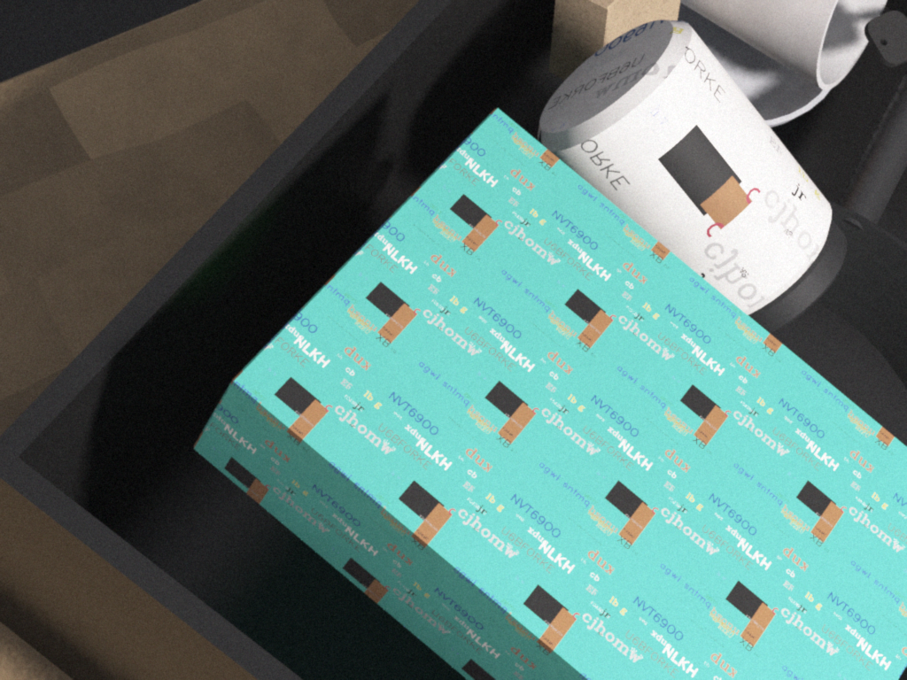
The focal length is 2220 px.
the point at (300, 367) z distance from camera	33.5 inches
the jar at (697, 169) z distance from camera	38.8 inches
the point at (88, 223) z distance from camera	43.6 inches
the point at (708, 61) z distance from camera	39.1 inches
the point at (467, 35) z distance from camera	42.3 inches
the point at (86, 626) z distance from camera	36.7 inches
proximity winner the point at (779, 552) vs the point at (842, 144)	the point at (779, 552)
